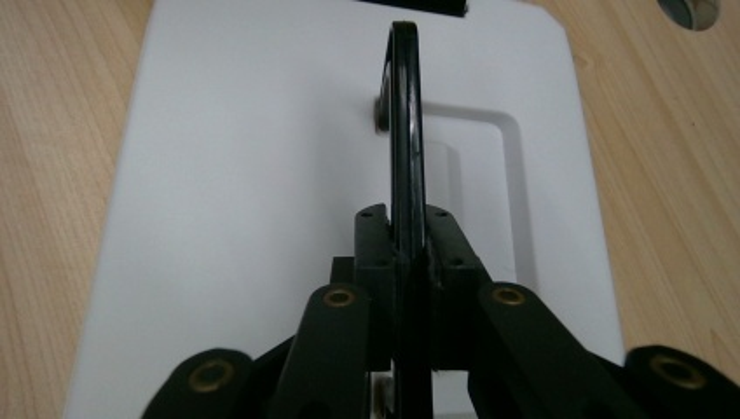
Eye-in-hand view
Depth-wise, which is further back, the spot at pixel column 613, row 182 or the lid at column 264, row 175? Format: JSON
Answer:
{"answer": "spot at pixel column 613, row 182"}
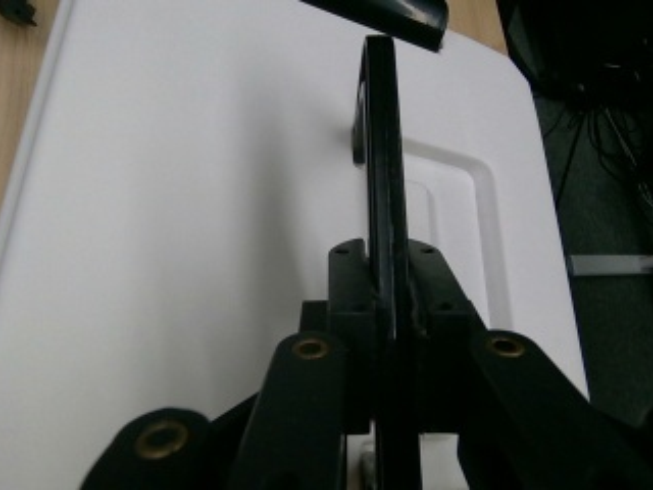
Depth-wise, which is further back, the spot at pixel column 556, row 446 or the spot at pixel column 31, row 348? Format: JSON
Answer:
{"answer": "spot at pixel column 31, row 348"}
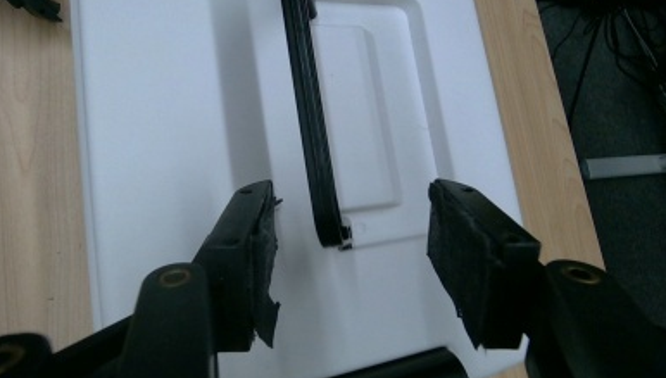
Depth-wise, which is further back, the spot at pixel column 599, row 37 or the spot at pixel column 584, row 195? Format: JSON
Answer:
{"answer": "spot at pixel column 599, row 37"}
